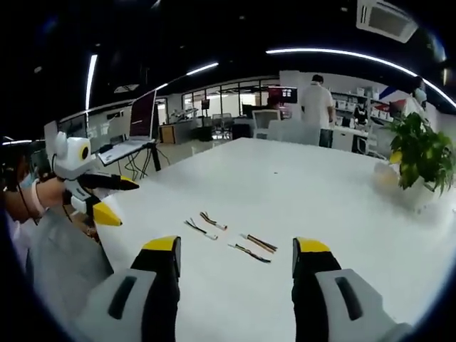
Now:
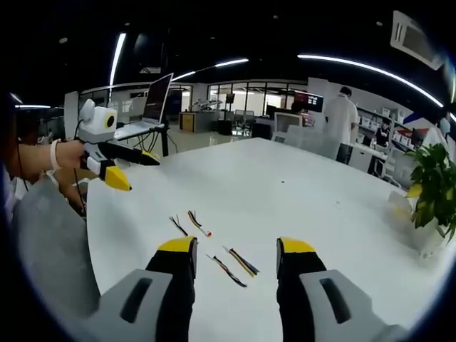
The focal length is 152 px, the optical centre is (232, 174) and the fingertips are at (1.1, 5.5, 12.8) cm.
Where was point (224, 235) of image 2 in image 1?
[239, 225]
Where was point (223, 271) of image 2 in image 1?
[246, 254]
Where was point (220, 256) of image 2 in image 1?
[241, 243]
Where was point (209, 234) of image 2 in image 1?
[225, 227]
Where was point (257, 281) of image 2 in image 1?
[277, 256]
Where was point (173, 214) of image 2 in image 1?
[187, 218]
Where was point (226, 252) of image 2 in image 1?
[245, 239]
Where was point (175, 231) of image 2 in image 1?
[192, 231]
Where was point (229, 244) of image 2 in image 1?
[245, 232]
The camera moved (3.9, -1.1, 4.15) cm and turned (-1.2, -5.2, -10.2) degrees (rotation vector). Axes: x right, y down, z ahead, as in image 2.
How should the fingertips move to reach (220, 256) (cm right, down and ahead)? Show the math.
Match in image 1: (241, 243)
Lens distortion: noticeable, but triangulation still works here
Without the rotation = (241, 243) rotated by (1.2, 5.2, 10.2) degrees = (243, 241)
Parallax in x = 243 - 220 = 23 px
Pixels from centre = 243 - 232 = 11 px
Depth = (focal length * move right - pixels from centre * move ahead) / parallax = (152 * 3.9 - 11 * 4.15) / 23 = (592.8 - 45.65) / 23 = 547.15 / 23 = 23.8 cm
Right of the camera ~ -2.2 cm
Down from the camera ~ 14.6 cm
From the fingertips = (right, down, depth) - fingertips = (-2.2, 14.6, 23.8) - (1.1, 5.5, 12.8) = (-3.3, 9.1, 11.0) cm
Is that point where the fingertips would close? no
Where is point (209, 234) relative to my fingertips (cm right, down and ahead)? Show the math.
Match in image 1: (225, 227)
Lens distortion: small
Without the rotation = (225, 227) rotated by (1.2, 5.2, 10.2) degrees = (230, 222)
Parallax in x = 230 - 209 = 21 px
Pixels from centre = 230 - 232 = -2 px
Depth = (focal length * move right - pixels from centre * move ahead) / parallax = (152 * 3.9 - (-2) * 4.15) / 21 = (592.8 - (-8.3)) / 21 = 601.1 / 21 = 28.6 cm
Right of the camera ~ -4.8 cm
Down from the camera ~ 12.0 cm
From the fingertips = (right, down, depth) - fingertips = (-4.8, 12.0, 28.6) - (1.1, 5.5, 12.8) = (-5.9, 6.5, 15.8) cm
Is that point where the fingertips would close? no
